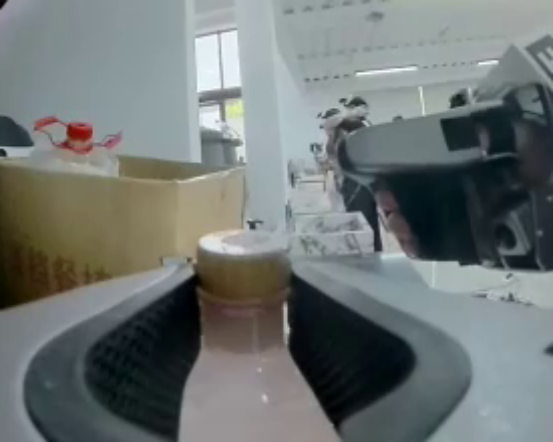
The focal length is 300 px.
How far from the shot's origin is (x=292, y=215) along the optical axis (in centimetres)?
164.3

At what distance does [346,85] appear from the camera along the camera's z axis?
5.075 metres

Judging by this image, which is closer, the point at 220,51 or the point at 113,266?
the point at 113,266

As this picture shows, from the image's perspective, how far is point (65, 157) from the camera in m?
0.582

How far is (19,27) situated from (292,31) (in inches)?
130.06

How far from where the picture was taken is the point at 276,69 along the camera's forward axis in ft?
6.000

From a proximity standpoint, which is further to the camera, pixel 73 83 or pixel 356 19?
pixel 356 19

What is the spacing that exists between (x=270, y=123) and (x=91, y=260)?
1505 mm

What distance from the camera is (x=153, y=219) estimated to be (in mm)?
543

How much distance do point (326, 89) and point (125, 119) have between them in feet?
15.702

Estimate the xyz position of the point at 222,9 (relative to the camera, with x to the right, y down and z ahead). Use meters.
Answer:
(-0.602, -2.396, 2.837)

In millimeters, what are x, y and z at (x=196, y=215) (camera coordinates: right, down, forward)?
(-165, -6, 624)

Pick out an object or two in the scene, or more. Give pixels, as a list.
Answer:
- bottle (256,416)

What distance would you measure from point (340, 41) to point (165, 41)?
3.974 metres

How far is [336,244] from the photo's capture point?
4.442 feet

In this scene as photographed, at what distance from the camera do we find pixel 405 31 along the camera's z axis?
3.817 metres

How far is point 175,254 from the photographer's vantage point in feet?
1.839

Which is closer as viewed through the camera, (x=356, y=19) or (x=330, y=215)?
(x=330, y=215)
